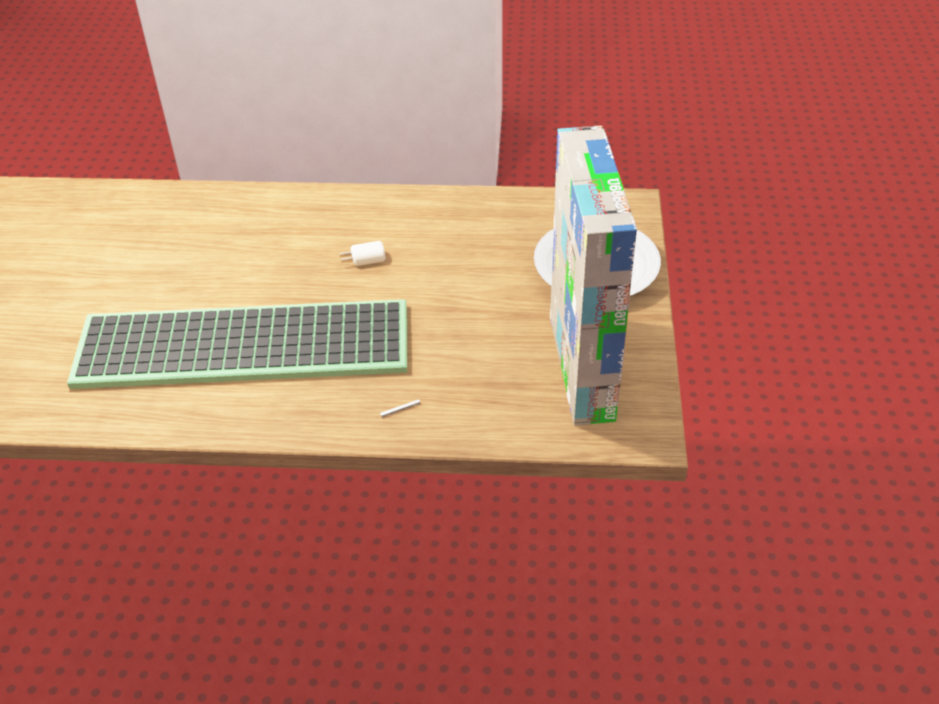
Looking through the camera, the box located at <591, 273> is about 1.2 m away.
Between the keyboard located at <241, 344> and the spot at pixel <37, 23>, the one that comes first in depth is the keyboard located at <241, 344>.
Relative to the camera, the spot at pixel <549, 174> sits at a depth of 3.0 m.
Between the spot at pixel <396, 327> and the spot at pixel <548, 65>, the lens is nearest to the spot at pixel <396, 327>.
The estimated depth of the charger located at <365, 253> from the camera is 1.6 m.
The depth of the spot at pixel <912, 579> is 2.1 m.
The spot at pixel <873, 37> has a depth from the camera of 3.5 m.
Along the camera's viewing axis, the spot at pixel <379, 346> is 1.4 m out.
